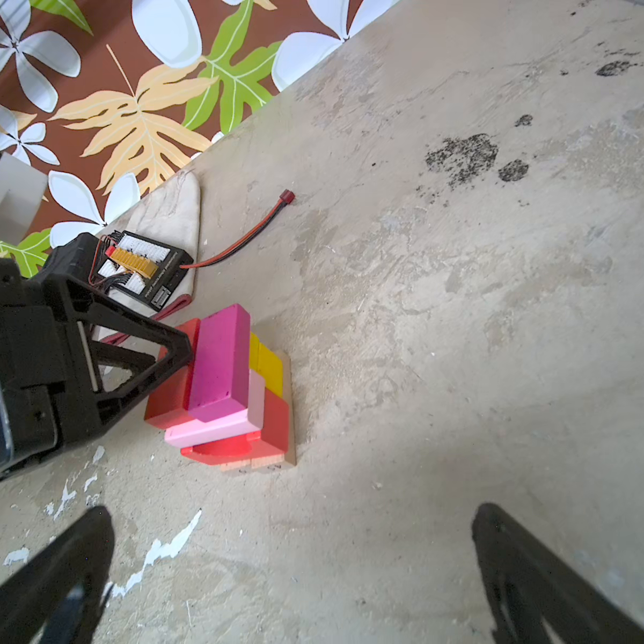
Which way should someone move the glove located at (175, 212) so it appears centred left-to-right in the photo, with the camera unchanged?
A: left
B: right

B

In the image, should the tower located at (227, 390) move up or down to reach the glove located at (175, 212)?
A: down
B: up

B

Tell me: which way should the gripper move sideways to avoid the tower located at (227, 390), left or right?
A: left
B: right

B

Look at the glove located at (175, 212). Is the tower located at (227, 390) farther from the camera than that, or closer?
A: farther
B: closer

B

